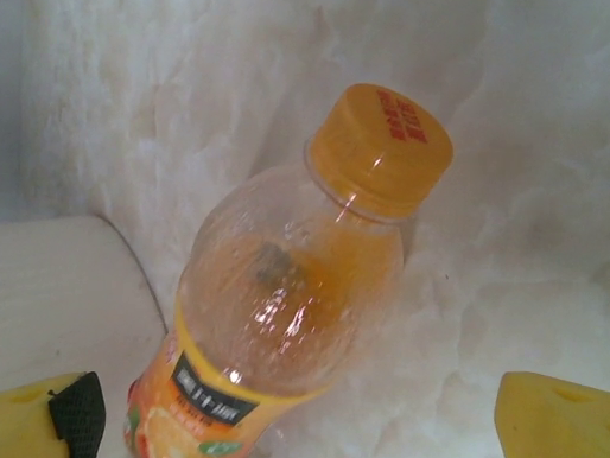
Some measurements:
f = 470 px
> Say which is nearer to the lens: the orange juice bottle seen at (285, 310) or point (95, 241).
The orange juice bottle seen at (285, 310), I think.
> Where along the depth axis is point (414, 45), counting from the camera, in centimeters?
Roughly 13.5 cm from the viewpoint.
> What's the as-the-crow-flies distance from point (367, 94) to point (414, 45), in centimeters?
It's about 4.0 cm.
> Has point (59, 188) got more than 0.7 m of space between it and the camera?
nope
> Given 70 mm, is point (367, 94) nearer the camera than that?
nope
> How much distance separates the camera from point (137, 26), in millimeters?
Estimated at 258 mm.
